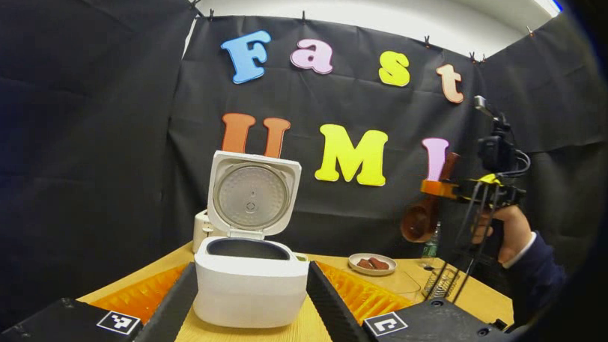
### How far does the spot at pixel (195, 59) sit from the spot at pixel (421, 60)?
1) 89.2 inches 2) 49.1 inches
2) 49.1 inches

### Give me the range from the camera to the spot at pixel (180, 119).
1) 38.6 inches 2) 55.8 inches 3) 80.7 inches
1) 38.6 inches

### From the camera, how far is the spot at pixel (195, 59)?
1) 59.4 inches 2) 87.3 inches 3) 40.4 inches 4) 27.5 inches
3) 40.4 inches

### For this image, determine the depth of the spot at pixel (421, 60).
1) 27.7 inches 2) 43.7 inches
2) 43.7 inches

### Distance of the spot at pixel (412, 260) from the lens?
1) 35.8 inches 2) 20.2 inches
1) 35.8 inches

